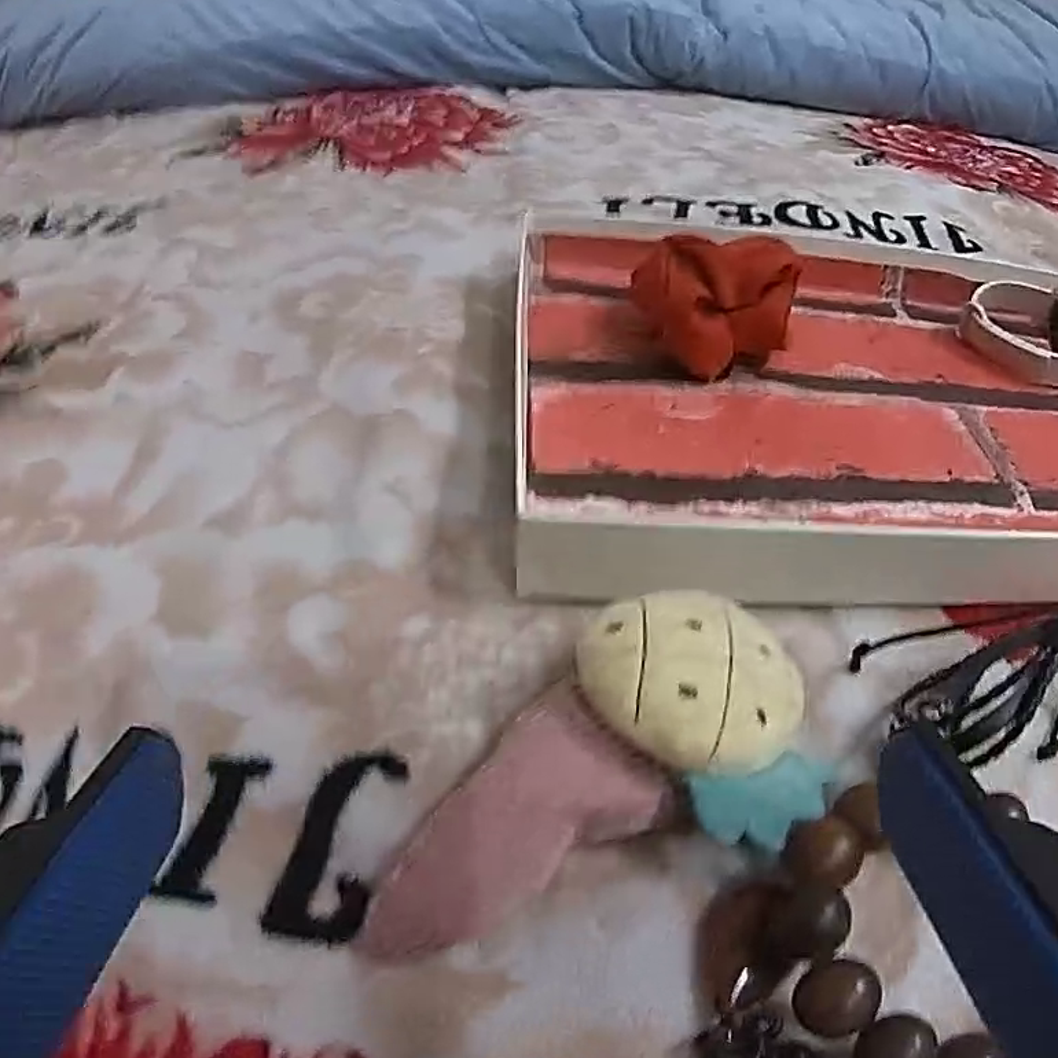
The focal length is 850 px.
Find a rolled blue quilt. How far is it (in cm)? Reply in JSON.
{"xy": [609, 22], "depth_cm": 75.9}
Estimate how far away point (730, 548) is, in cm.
24.3
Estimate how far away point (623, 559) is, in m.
0.247
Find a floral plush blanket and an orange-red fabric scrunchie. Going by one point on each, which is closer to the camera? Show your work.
Floral plush blanket: pixel (197, 476), depth ~ 30.4 cm
Orange-red fabric scrunchie: pixel (712, 297), depth ~ 34.2 cm
Comparison: 30.4 < 34.2
Closer to the camera: floral plush blanket
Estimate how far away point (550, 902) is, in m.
0.186
